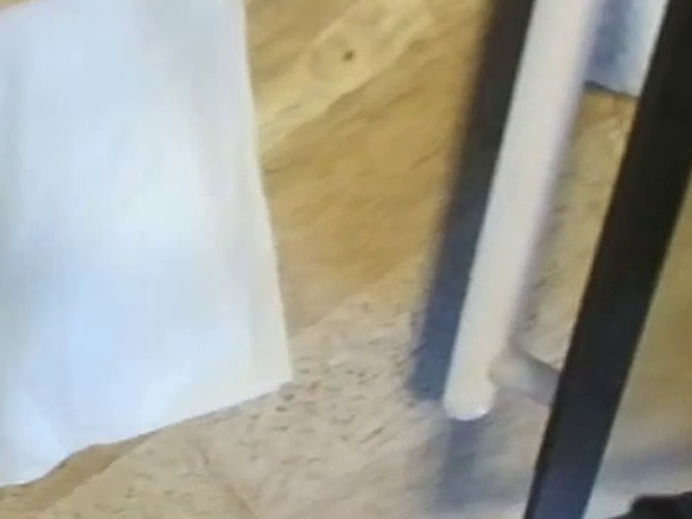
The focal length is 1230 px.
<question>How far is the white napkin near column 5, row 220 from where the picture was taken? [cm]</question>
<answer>33.1</answer>
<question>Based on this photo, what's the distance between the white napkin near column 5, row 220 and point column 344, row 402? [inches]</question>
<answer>5.8</answer>
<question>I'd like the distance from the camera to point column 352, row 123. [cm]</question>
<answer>38.3</answer>
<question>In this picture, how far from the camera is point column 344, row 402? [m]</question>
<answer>0.430</answer>
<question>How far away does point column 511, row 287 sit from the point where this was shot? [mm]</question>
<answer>401</answer>
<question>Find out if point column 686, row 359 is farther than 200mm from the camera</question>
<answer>yes</answer>
